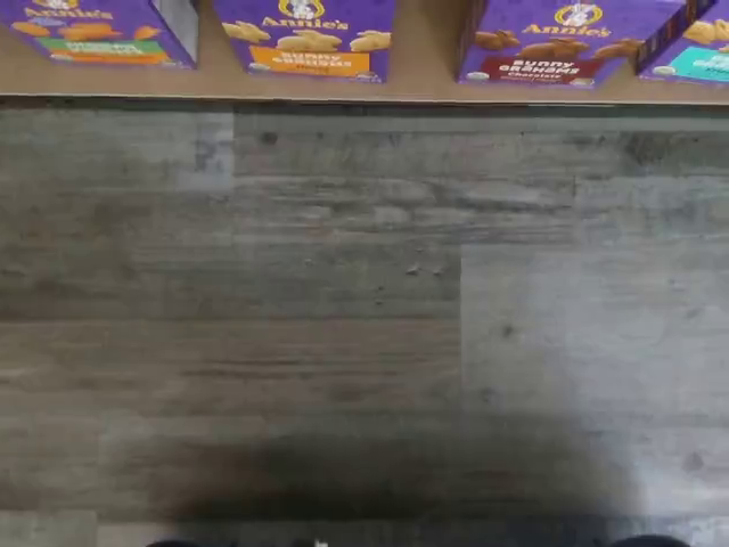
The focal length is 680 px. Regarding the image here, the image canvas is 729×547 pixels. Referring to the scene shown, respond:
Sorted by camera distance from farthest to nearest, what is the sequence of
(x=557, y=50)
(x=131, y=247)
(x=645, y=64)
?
(x=131, y=247), (x=645, y=64), (x=557, y=50)

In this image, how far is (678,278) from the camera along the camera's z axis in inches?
29.62

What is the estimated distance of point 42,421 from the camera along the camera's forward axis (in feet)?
2.40

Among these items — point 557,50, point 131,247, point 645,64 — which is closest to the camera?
point 557,50

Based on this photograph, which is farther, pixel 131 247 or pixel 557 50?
pixel 131 247

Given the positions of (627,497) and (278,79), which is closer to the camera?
(278,79)

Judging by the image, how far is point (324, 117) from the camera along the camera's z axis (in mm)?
748

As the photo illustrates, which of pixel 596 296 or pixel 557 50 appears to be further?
pixel 596 296

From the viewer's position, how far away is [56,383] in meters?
0.73

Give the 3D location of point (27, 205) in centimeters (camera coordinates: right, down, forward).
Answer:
(-36.9, -8.5, 73.6)

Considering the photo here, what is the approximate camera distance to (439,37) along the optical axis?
68.3cm

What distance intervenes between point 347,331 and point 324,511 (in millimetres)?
193

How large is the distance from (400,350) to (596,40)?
0.36m

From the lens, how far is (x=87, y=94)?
673 millimetres

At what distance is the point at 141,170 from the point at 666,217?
571 millimetres

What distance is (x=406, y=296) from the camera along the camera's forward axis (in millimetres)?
743

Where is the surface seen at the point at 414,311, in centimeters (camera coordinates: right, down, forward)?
(4.3, 2.8, 74.3)

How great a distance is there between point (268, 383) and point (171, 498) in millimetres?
157

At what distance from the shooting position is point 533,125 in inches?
29.67

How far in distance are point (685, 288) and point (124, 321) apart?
1.987 feet

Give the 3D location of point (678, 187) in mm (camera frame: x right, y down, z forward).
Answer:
(332, -108, 755)

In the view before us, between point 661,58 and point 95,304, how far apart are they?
24.08 inches

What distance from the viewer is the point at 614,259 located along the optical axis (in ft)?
2.46
